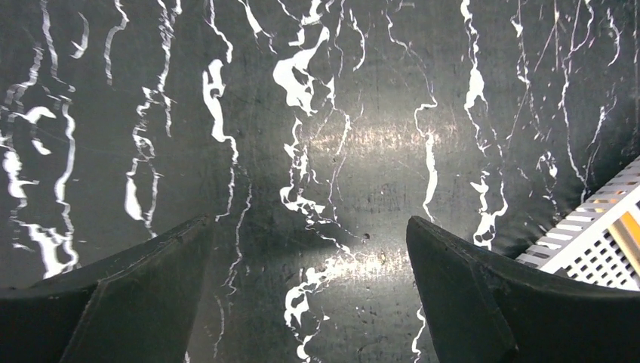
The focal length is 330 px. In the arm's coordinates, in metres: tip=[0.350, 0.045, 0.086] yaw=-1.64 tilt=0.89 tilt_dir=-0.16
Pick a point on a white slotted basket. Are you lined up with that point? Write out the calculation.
White slotted basket: at (605, 251)
Where the gripper would land if it went straight down: (299, 211)
Error right in the image ≈ 0.224 m
Error up in the image ≈ -0.031 m
Image right, in the arm's axes = (cos(yaw), sin(yaw)) = (cos(-1.64), sin(-1.64)) = (-0.069, -0.998)
Image up, in the arm's axes = (-sin(yaw), cos(yaw)) = (0.998, -0.069)
Move = error right × image right + error up × image up = 0.224 × (-0.069, -0.998) + (-0.031) × (0.998, -0.069) = (-0.046, -0.221) m
Target = tip + move = (0.350, 0.045) + (-0.046, -0.221) = (0.304, -0.176) m
Length of the move = √((-0.046)² + (-0.221)²) = 0.226 m
Lined up (within 0.02 m)? 0.226 ≥ 0.02, so no
